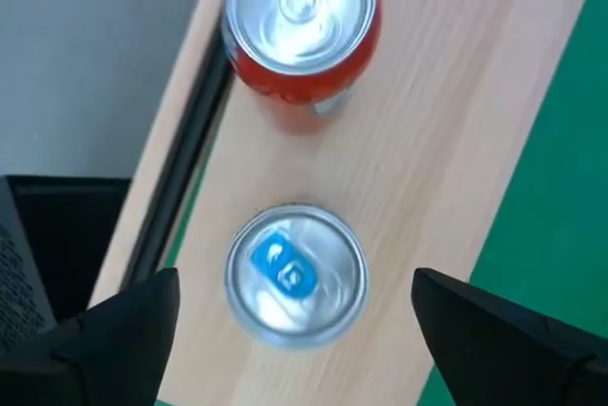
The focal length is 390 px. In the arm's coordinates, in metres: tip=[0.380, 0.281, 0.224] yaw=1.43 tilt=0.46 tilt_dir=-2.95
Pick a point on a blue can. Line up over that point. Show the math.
Blue can: pixel (296, 275)
Spot straight below the gripper: (304, 277)
Gap right in the picture ≈ -0.003 m
Gap up in the picture ≈ 0.001 m
Picture right, in the arm's axes = (cos(yaw), sin(yaw)) = (cos(1.43), sin(1.43)) = (0.140, 0.990)
Picture up, in the arm's axes = (-sin(yaw), cos(yaw)) = (-0.990, 0.140)
Move = gap right × picture right + gap up × picture up = -0.003 × (0.140, 0.990) + 0.001 × (-0.990, 0.140) = (-0.001, -0.003) m
Goal = tip + move = (0.380, 0.281) + (-0.001, -0.003) = (0.379, 0.278) m
Length of the move = √((-0.001)² + (-0.003)²) = 0.003 m
Lined up already (within 0.02 m)? 0.003 < 0.02, so yes
